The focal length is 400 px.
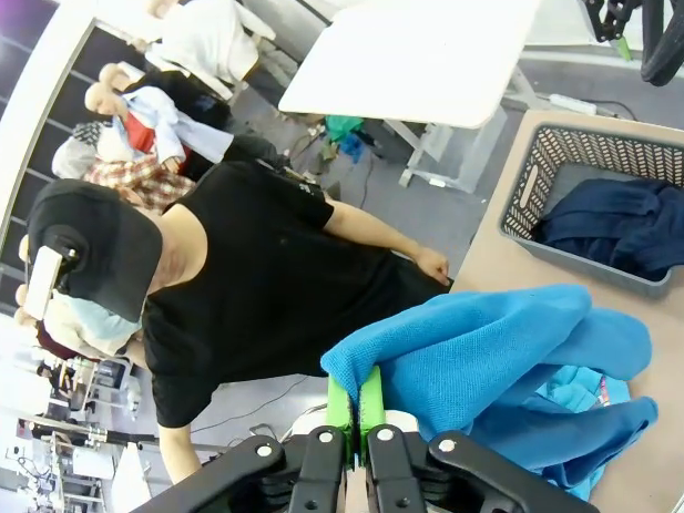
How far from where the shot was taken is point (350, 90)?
53.52 inches

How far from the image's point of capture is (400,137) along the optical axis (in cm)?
228.8

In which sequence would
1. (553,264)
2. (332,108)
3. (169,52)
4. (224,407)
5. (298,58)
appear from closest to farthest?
(553,264)
(332,108)
(169,52)
(224,407)
(298,58)

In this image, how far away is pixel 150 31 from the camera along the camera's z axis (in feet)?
15.907

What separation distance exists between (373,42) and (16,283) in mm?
7114

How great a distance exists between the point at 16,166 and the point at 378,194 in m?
5.882

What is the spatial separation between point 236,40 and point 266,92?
80.2cm

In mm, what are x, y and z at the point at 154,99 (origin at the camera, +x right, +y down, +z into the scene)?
(-979, -826, 1845)

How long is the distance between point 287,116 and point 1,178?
492.4cm

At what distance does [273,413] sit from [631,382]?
89.65 inches

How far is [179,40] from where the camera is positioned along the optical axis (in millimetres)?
2364

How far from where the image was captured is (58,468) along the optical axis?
4.725m

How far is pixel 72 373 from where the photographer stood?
421.2 centimetres

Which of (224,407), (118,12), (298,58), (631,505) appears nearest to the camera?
(631,505)

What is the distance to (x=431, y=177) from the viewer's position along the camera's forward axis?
198.9 centimetres

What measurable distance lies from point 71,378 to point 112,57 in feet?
16.093

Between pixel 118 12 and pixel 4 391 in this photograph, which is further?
pixel 4 391

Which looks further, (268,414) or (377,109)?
(268,414)

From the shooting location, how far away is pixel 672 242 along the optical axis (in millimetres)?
398

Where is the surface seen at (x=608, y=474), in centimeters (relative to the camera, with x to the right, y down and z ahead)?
(41.3, 33.7, 45.9)

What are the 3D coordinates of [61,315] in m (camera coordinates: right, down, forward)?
(-1.838, 0.383, 2.175)

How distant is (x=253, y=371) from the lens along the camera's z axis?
69.6 centimetres

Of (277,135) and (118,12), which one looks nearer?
(277,135)
